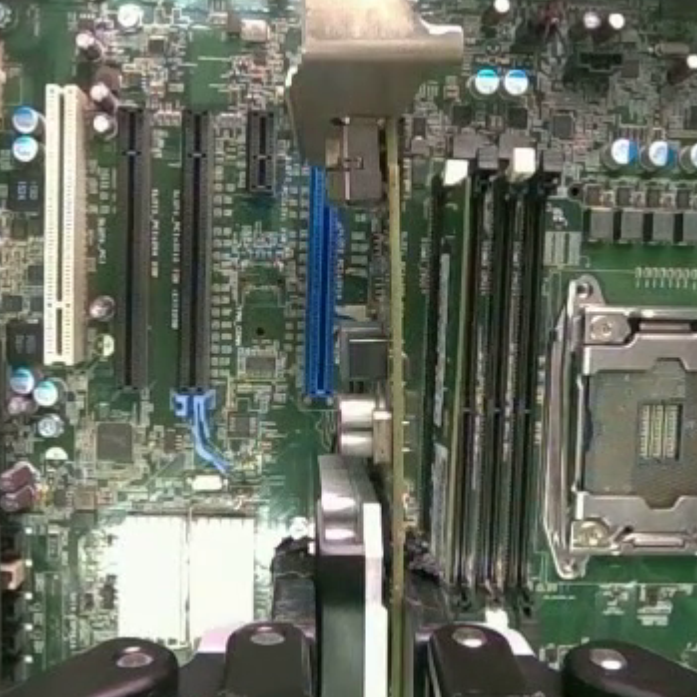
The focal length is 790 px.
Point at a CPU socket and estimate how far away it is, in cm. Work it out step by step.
Pixel: (658, 404)
Opposite edges: (653, 554), (659, 308)
Apparent size = √((659 - 653)² + (554 - 308)²) = 246 px
True size ≈ 8.3 cm
Depth = focal length × true size / apparent size = 790 × 8.3 / 246 = 26.7 cm
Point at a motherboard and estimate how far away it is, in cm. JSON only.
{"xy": [644, 174], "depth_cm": 26.0}
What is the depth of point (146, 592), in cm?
26.0
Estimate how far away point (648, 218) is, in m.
0.257
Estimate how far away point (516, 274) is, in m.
0.259
